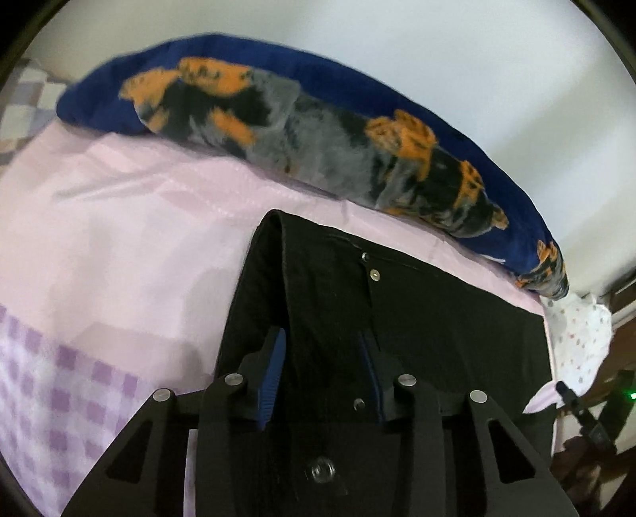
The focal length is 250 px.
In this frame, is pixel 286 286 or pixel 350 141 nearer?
pixel 286 286

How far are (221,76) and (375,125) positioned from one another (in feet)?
0.437

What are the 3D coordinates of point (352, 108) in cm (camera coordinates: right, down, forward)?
(2.8, -13.1, 16.8)

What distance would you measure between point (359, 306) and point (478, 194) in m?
0.199

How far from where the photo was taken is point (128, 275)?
113mm

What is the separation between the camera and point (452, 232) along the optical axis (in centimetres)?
28.3

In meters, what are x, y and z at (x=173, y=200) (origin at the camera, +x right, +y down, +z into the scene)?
(-0.101, -0.047, 0.145)

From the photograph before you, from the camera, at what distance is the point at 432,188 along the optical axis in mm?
217

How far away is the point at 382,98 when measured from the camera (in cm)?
17.3

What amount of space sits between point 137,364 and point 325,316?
118 mm

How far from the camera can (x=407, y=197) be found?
229 millimetres

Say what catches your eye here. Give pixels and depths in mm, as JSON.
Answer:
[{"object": "lilac bed sheet", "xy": [119, 239], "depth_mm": 116}]

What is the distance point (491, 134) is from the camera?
0.275 metres

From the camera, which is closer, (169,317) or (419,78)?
(169,317)

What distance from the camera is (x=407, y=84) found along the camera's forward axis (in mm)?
244

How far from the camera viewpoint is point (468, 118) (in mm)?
265

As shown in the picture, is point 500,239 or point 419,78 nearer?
point 419,78
